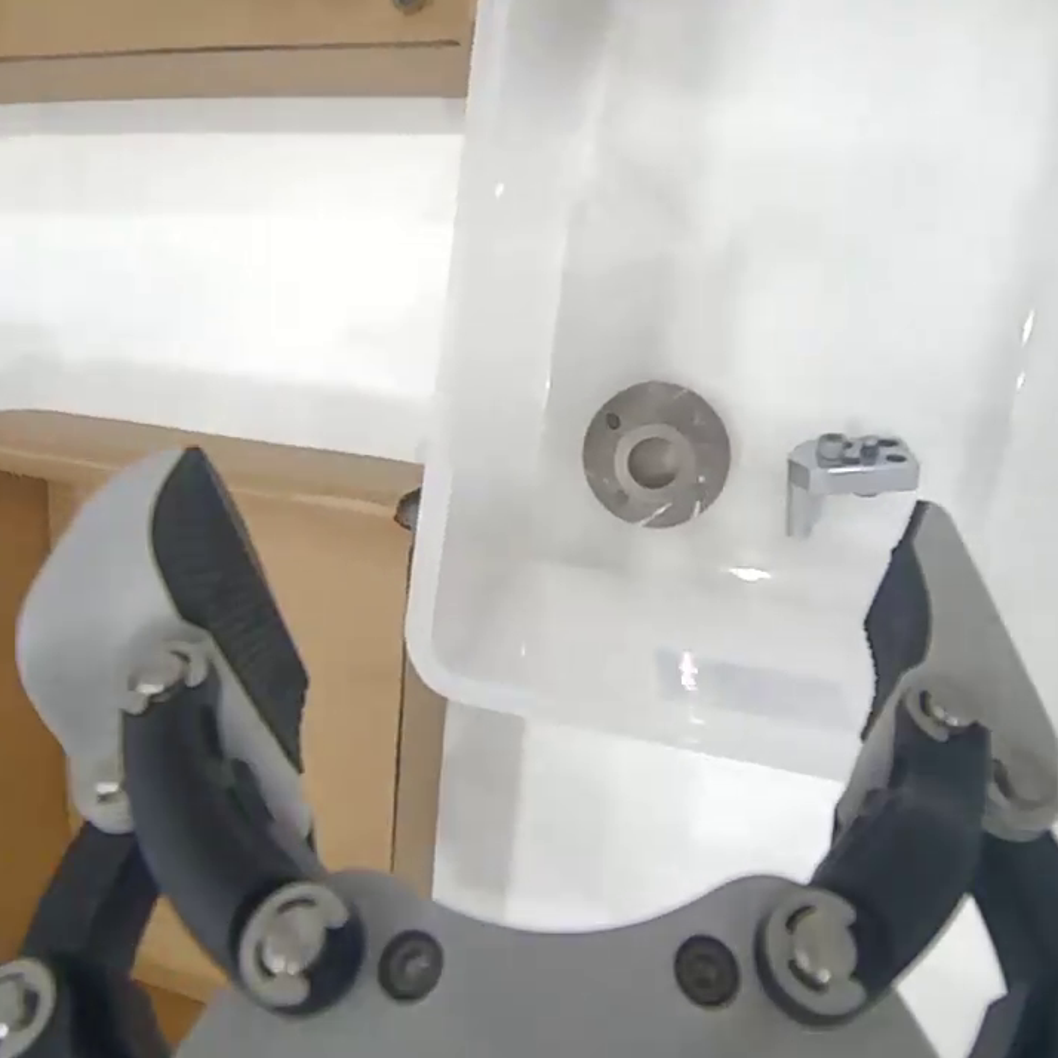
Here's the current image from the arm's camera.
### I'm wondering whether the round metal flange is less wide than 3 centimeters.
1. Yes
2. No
2. No

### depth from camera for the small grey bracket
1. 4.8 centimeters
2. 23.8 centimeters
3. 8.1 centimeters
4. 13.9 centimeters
2. 23.8 centimeters

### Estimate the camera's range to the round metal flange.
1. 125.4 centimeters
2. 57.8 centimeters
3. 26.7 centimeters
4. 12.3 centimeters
3. 26.7 centimeters

